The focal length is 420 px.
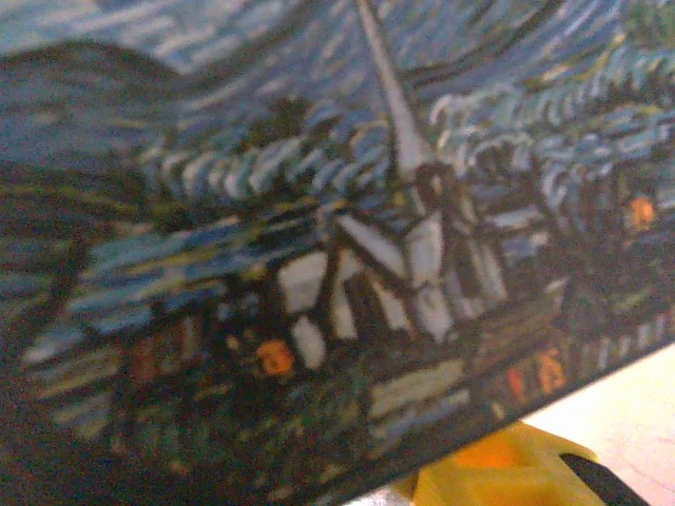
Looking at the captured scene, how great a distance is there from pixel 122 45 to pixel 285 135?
17 mm

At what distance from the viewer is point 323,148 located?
0.044 meters

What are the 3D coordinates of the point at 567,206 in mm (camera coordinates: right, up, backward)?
(31, 6, -53)

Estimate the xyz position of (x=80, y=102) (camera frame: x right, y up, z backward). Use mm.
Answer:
(-23, 14, -38)

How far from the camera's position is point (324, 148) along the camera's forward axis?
4.4 cm

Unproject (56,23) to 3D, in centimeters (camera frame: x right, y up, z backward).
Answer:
(-2.4, 2.1, -3.6)

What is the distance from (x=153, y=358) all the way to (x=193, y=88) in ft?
0.091

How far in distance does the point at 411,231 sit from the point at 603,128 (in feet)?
0.099

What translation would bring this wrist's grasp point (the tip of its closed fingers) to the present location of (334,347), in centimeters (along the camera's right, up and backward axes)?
(0.0, 2.4, 4.4)

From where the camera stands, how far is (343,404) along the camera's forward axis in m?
0.051

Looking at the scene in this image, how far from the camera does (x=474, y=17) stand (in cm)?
4.7

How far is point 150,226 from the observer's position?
0.041 meters

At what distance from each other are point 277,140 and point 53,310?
28 millimetres

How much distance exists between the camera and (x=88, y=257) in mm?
40

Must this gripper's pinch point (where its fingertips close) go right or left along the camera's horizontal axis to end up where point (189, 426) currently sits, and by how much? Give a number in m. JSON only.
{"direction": "left", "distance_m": 0.017}

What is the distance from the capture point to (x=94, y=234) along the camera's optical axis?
39 millimetres

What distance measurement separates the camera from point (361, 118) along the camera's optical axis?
0.045 m

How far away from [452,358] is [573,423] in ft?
0.484

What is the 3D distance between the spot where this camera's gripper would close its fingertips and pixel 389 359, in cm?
4.8

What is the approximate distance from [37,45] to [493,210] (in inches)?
1.97

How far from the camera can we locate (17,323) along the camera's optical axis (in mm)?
39
